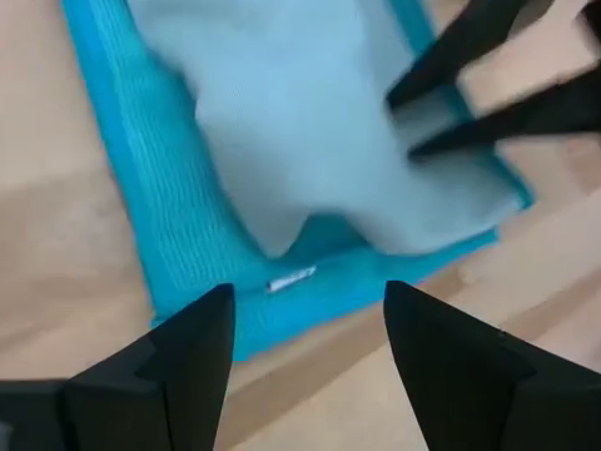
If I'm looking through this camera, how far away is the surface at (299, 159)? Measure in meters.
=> 0.15 meters.
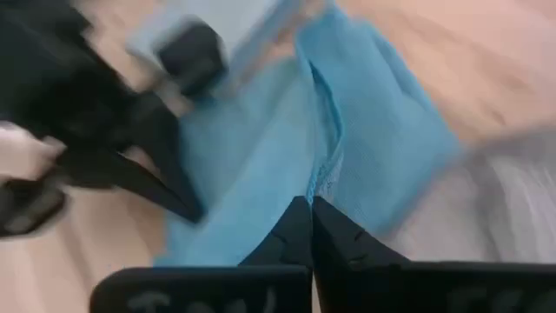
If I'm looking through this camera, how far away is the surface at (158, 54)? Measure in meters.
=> 0.19 meters.
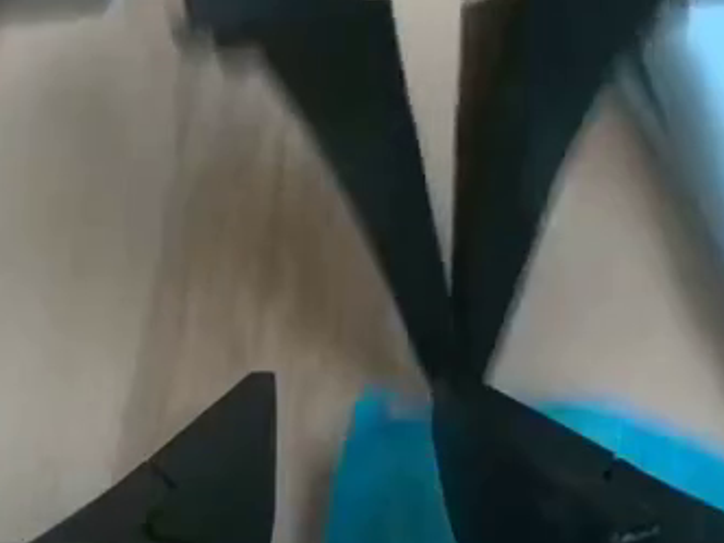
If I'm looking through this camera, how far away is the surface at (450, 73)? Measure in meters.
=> 0.18 meters.
